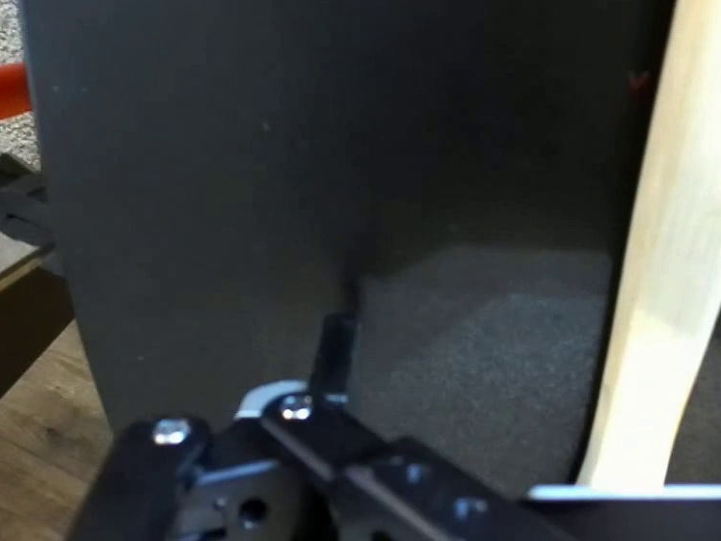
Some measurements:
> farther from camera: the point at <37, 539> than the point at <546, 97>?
Yes
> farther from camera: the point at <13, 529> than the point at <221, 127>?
Yes
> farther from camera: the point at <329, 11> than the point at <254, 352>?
No
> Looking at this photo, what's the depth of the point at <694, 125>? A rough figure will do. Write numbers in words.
Twelve centimetres
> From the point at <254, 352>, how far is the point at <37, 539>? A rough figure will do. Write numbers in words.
One hundred forty-three centimetres
